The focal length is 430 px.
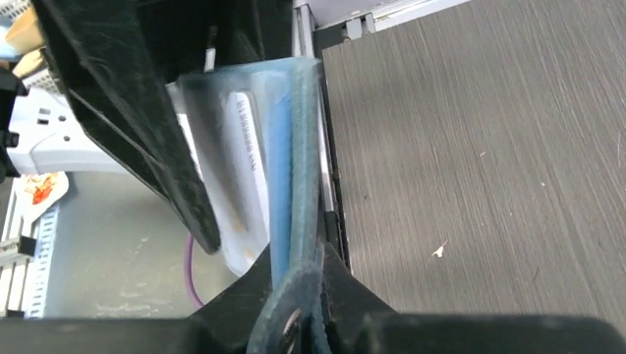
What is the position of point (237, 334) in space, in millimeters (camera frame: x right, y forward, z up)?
(-12, 67, -26)

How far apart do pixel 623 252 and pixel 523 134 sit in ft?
0.50

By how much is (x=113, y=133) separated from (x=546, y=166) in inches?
16.97

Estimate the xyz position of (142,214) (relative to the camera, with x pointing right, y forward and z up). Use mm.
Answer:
(-250, 620, -56)

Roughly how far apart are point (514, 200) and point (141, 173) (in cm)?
39.8

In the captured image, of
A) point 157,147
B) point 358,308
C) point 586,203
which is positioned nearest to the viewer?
point 358,308

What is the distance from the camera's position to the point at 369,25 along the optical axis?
629 mm

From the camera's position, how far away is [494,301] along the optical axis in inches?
16.45

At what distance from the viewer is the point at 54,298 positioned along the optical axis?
61.8 centimetres

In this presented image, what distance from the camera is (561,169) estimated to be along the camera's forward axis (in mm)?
444

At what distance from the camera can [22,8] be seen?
0.82m

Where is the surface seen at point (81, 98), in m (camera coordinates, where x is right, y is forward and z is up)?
(-0.083, 0.151, 0.028)

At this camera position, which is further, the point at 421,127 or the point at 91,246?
the point at 91,246

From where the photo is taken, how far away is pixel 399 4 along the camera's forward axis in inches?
24.80

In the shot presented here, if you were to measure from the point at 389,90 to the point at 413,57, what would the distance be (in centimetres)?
5.5

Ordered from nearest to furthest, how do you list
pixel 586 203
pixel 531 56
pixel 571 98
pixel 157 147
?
pixel 157 147, pixel 586 203, pixel 571 98, pixel 531 56

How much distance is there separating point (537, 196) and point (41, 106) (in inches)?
19.19

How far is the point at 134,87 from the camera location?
0.414 feet

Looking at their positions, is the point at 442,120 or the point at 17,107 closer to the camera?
the point at 17,107

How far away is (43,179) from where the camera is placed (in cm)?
71.8

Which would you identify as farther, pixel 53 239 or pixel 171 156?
pixel 53 239

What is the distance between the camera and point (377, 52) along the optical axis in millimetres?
586

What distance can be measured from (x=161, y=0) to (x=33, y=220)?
70.3 centimetres
